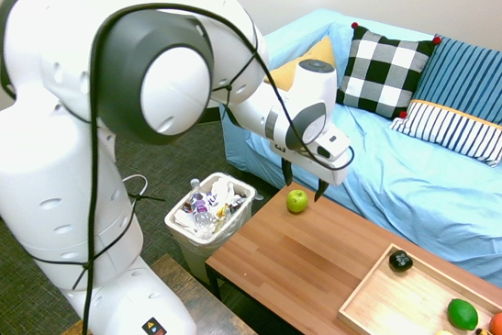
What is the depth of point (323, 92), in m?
0.673
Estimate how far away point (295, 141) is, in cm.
66.1
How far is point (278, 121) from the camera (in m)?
0.648
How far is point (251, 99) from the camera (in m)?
0.676
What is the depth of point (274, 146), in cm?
88.2
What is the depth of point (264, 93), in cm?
67.3
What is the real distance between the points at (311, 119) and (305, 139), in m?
0.039
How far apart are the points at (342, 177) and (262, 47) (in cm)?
40.8
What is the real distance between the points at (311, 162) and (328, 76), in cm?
21.3
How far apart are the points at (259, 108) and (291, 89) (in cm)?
6.8
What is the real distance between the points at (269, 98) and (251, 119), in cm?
5.1
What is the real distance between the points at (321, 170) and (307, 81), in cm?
22.2
